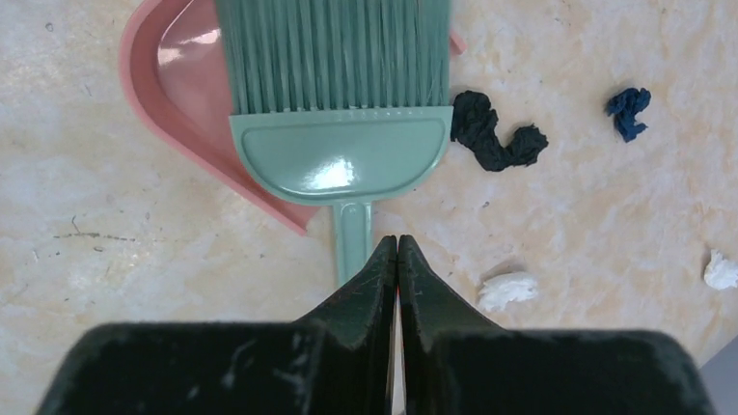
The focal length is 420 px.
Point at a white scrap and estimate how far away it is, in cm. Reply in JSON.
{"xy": [723, 270], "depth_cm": 44.1}
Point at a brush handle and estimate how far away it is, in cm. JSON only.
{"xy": [350, 212], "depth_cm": 22.9}
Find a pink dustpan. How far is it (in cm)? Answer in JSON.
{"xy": [172, 57], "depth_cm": 19.6}
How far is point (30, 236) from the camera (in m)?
0.19
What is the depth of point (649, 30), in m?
0.32
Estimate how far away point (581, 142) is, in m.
0.32
